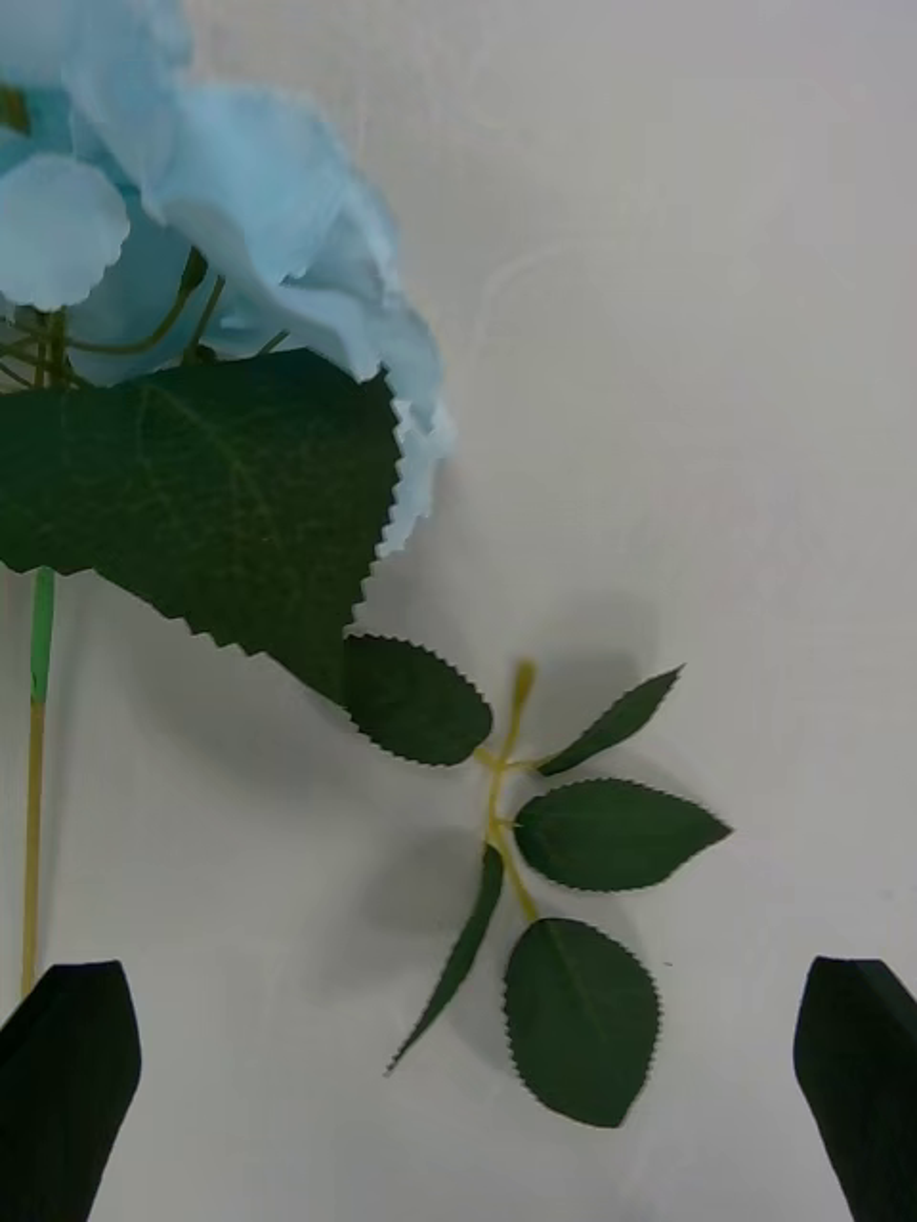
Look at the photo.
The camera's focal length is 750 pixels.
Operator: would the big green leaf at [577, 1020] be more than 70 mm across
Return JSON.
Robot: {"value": false}
